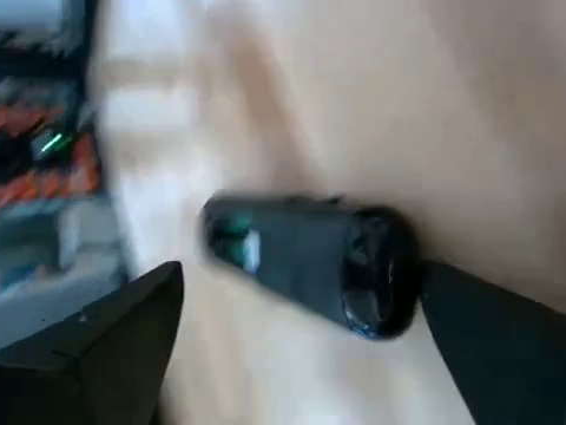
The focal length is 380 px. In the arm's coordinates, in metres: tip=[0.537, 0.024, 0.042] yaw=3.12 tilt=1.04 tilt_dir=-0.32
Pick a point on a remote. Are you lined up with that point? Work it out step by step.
Remote: pixel (314, 260)
Spot straight below the gripper: (344, 270)
Error right in the image: about -0.016 m
Error up in the image: about 0.001 m
Image right, in the arm's axes = (cos(yaw), sin(yaw)) = (cos(3.12), sin(3.12)) = (-1.000, 0.022)
Image up, in the arm's axes = (-sin(yaw), cos(yaw)) = (-0.022, -1.000)
Move = error right * image right + error up * image up = -0.016 * (-1.000, 0.022) + 0.001 * (-0.022, -1.000) = (0.016, -0.001) m
Goal = tip + move = (0.537, 0.024) + (0.016, -0.001) = (0.553, 0.023) m
Length of the move = sqrt(0.016^2 + (-0.001)^2) = 0.016 m
Lined up (within 0.02 m)? 0.016 < 0.02, so yes
